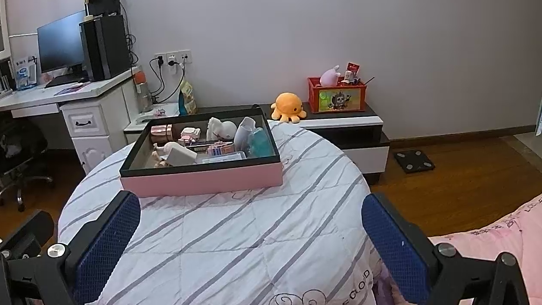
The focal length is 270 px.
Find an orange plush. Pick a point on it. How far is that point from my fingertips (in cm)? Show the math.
Where the fingertips would meet: pixel (251, 192), depth ≈ 12.9 cm
Orange plush: pixel (287, 107), depth ≈ 141.6 cm
Ahead = object depth − fingertip depth = 141.6 − 12.9 = 128.7 cm
Right of the fingertips ≈ 20.6 cm
Down from the fingertips ≈ -9.8 cm
Distance = √(ahead² + right² + down²) = √(128.7² + 20.6² + (-9.8)²) = 130.7 cm
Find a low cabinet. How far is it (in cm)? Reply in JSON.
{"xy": [345, 126], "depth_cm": 134.5}
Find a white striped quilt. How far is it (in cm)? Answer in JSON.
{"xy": [220, 255], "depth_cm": 31.2}
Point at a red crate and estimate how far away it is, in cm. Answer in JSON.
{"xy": [337, 94], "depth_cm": 145.9}
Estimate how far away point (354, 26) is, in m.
1.51
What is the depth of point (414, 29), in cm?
147.2
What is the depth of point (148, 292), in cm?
25.2
